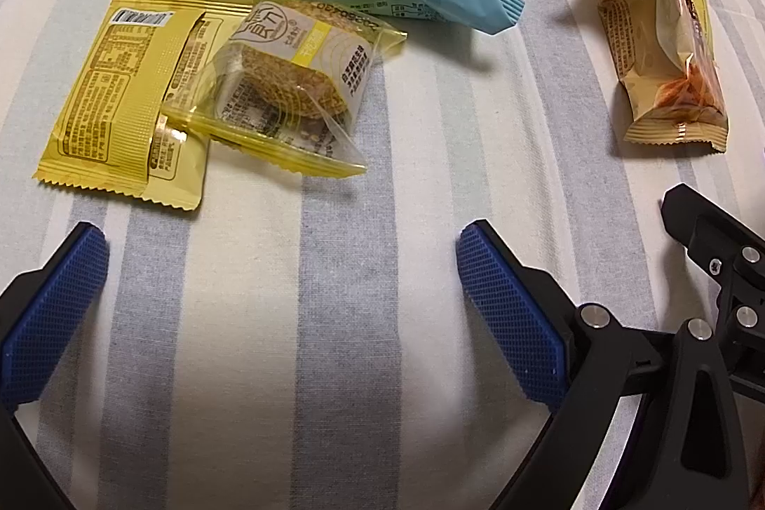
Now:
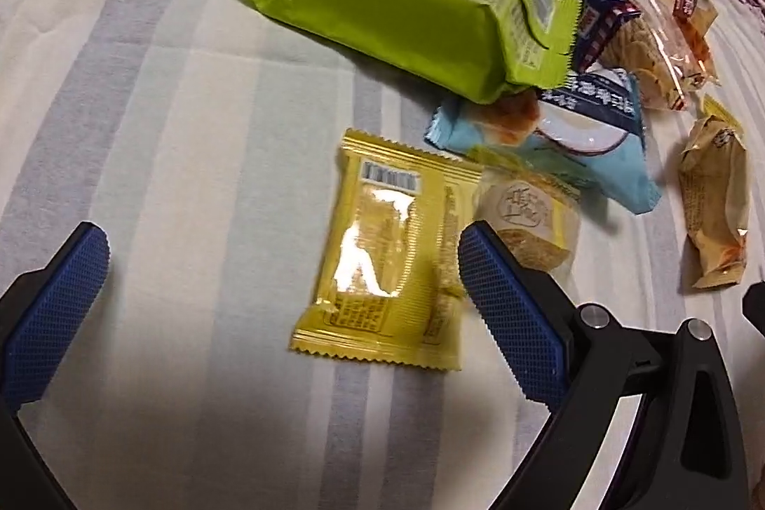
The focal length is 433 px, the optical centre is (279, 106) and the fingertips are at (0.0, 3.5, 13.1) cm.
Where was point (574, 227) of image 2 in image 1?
[352, 52]
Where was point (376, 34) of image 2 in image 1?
out of view
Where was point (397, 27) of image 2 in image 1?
out of view
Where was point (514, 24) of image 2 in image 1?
out of view
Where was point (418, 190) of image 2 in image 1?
[164, 24]
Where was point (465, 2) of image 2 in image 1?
out of view
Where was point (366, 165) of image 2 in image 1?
[120, 12]
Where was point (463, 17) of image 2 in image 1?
out of view
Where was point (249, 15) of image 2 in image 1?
out of view
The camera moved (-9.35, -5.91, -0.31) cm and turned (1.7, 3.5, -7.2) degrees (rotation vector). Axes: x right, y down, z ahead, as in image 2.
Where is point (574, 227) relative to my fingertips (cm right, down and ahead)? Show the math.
Match in image 1: (352, 52)
Lens distortion: too large to triangulate
Depth: about 12.7 cm
Right of the camera: about 10.8 cm
Down from the camera: about 4.5 cm
Offset = (right, down, depth) - fingertips = (10.8, 4.5, 12.7) - (0.0, 3.5, 13.1) = (10.8, 1.0, -0.4) cm
Would the fingertips close on that exact spot? no
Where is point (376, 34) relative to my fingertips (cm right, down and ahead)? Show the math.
Match in image 1: out of view, so can't triangulate
Depth: about 17.3 cm
Right of the camera = (x - centre x) * depth / focal length = (376 - 279) * 17.3 / 433 = 3.9 cm
Down from the camera = (y - centre y) * depth / focal length = (34 - 106) * 17.3 / 433 = -2.9 cm
Offset = (right, down, depth) - fingertips = (3.9, -2.9, 17.3) - (0.0, 3.5, 13.1) = (3.9, -6.4, 4.2) cm
Would the fingertips close on that exact spot? no
